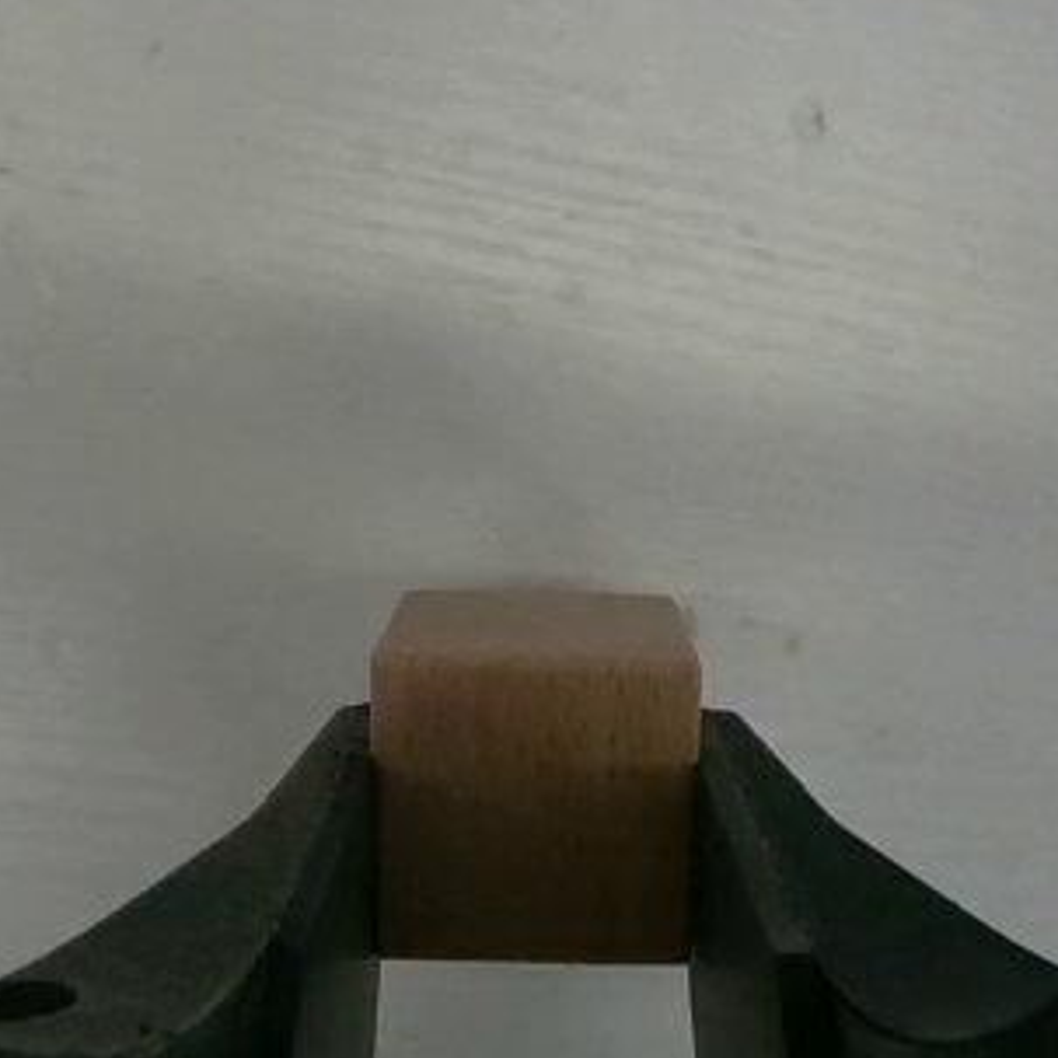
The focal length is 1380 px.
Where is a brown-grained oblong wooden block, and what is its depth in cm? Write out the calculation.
Pixel: (535, 717)
Endpoints: (378, 776), (693, 776)
Span in the image = 693 − 378 = 315 px
Real span ≈ 2.9 cm
Distance from the camera = focal length × real span ÷ span in the image = 1380 × 2.9 ÷ 315 = 12.7 cm
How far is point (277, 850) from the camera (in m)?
0.10
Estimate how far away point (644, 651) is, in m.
0.13
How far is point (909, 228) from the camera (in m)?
0.17
